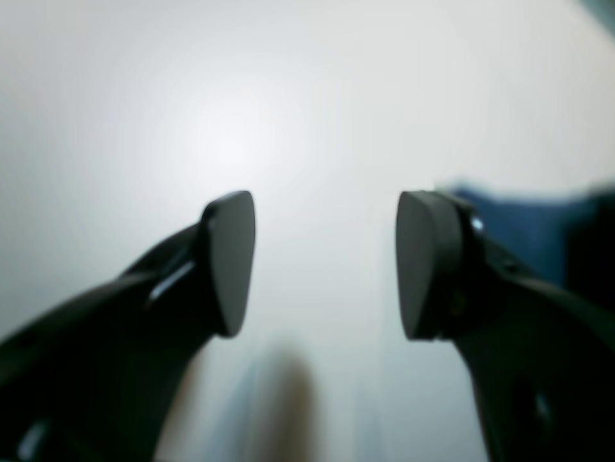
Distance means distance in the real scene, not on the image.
Input: Please determine how far apart the spot at <550, 97> and the spot at <501, 120> are. A rough figure will do. Don't use digits.
Output: Ten centimetres.
Input: How far does the spot at <453, 136> lie from the point of view of this shot? A rough figure will do. Don't use digits.
Output: Twenty-four centimetres.
Input: What is the depth value of the spot at <550, 97>? A rough figure will do. Don't use digits.
Output: Thirty-two centimetres.
Input: Of the spot at <501, 120> and the spot at <34, 101>, which is a longer way from the camera?
Output: The spot at <501, 120>.
Input: What's the depth of the spot at <444, 104> in this frame? A rough figure will do. Don't use digits.
Output: Twenty-five centimetres.
Input: What depth does the camera see the spot at <154, 207> at? A rough figure will do. Don't use digits.
Output: Fifteen centimetres.
Input: Is the spot at <195, 67> at less than 30 centimetres from the camera?
Output: Yes.
